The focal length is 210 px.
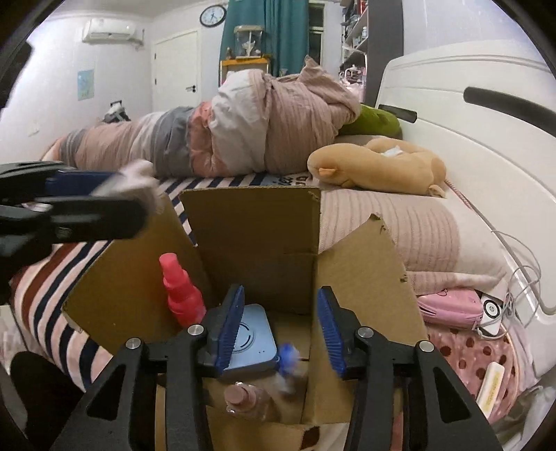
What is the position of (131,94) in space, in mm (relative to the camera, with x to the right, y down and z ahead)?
(-2135, -2075, 2053)

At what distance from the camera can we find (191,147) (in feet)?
1.93

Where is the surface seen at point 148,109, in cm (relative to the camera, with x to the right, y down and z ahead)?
(-206.7, -202.9, 251.0)

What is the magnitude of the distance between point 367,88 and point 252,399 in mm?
1562

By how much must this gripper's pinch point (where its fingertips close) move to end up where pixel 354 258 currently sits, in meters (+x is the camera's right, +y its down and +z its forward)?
(0.055, -0.020, 0.018)

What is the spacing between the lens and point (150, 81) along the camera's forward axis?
2.30 metres

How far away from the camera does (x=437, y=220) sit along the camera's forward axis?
26.5 cm

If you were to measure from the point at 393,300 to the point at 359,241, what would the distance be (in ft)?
0.21

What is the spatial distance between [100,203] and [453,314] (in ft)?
1.20

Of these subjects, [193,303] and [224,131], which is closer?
[193,303]

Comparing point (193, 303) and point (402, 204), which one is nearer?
point (193, 303)

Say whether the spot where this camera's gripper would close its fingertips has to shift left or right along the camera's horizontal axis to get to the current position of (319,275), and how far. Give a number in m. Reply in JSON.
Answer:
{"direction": "right", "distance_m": 0.034}

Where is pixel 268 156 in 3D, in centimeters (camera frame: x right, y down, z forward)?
(-2.7, -23.9, 61.1)

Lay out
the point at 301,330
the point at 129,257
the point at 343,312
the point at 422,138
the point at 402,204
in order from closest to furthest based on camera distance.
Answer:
1. the point at 343,312
2. the point at 129,257
3. the point at 301,330
4. the point at 402,204
5. the point at 422,138

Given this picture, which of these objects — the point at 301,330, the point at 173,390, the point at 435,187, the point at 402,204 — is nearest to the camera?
the point at 173,390

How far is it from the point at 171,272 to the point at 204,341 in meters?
0.09

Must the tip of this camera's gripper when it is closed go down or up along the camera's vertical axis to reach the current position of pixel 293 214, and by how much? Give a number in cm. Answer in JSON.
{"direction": "up", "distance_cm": 5.5}

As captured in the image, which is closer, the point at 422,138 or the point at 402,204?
the point at 402,204

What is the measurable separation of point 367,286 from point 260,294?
0.503 feet

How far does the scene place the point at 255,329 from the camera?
220 mm

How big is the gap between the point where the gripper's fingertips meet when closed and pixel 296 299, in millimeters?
121

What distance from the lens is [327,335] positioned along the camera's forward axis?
87 mm

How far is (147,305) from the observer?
0.490 feet

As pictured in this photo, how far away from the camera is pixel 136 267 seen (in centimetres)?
14.4

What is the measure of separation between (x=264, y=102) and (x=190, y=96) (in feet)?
9.78

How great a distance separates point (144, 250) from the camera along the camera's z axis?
0.509 feet

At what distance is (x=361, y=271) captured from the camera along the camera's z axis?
0.13 m
